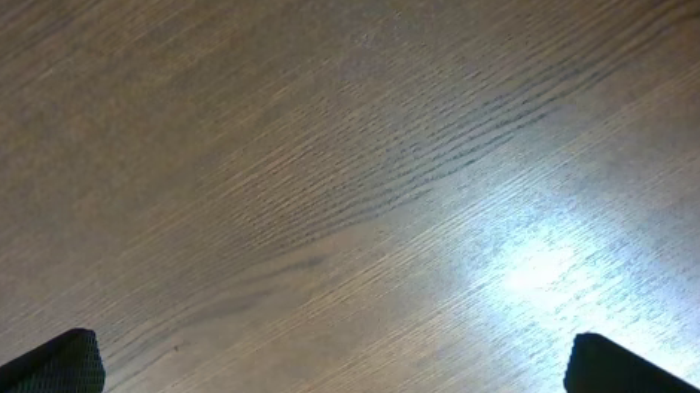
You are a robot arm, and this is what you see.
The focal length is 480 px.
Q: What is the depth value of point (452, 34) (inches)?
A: 10.5 inches
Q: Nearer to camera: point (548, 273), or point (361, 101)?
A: point (361, 101)
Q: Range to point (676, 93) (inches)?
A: 11.8 inches
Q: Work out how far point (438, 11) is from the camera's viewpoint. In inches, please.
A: 10.3 inches
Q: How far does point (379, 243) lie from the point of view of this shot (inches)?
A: 11.7 inches
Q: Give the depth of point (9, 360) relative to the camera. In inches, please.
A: 11.1 inches
